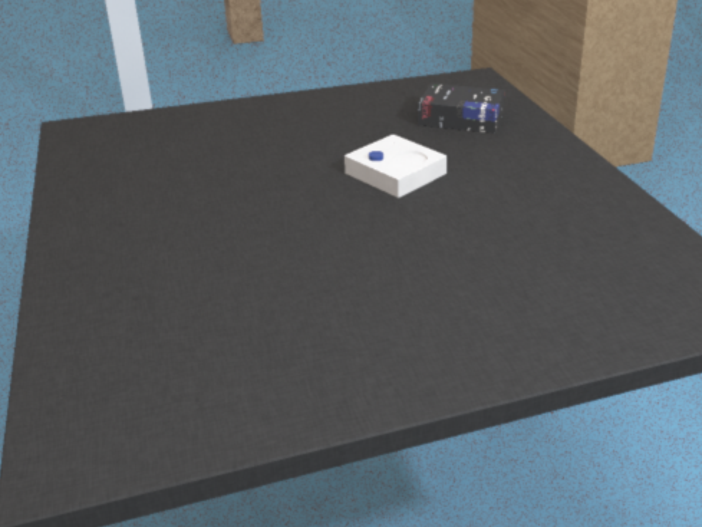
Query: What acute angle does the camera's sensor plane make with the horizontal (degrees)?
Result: approx. 57°
